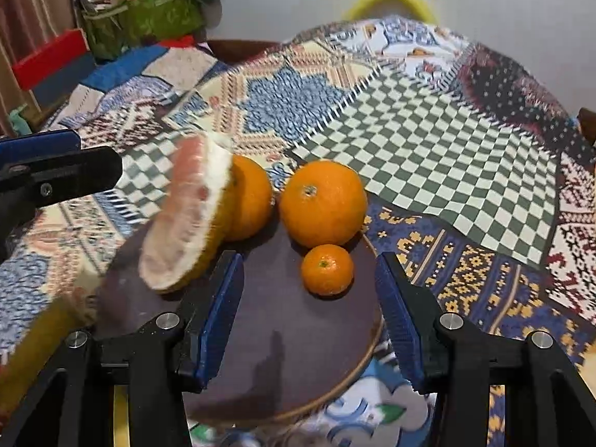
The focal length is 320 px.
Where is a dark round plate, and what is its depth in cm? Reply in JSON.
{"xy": [296, 347], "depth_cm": 17.3}
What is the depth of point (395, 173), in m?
0.295
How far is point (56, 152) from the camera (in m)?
0.133
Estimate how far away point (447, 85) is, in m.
0.384
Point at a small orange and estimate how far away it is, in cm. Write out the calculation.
Position in the image: (329, 265)
Opposite edges: (301, 270), (353, 270)
Span in pixels = 353 − 301 = 52 px
True span ≈ 3.3 cm
Distance from the camera = focal length × true span ÷ span in pixels = 320 × 3.3 ÷ 52 = 20.3 cm
